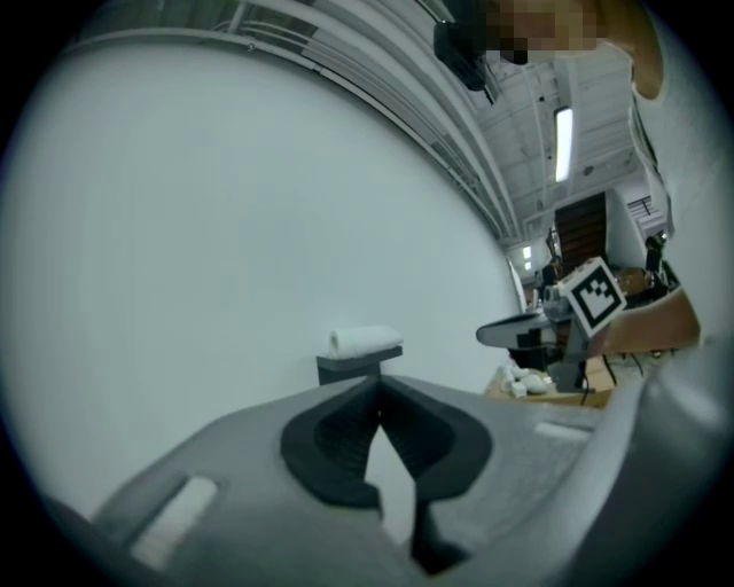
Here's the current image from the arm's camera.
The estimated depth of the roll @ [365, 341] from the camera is 12.7 in.
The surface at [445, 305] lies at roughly 28.6 in from the camera.
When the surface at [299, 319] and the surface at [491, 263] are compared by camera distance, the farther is the surface at [491, 263].
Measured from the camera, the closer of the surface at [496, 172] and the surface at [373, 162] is the surface at [373, 162].
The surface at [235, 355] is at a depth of 9.0 in.
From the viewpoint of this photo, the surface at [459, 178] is 57.1 in away.
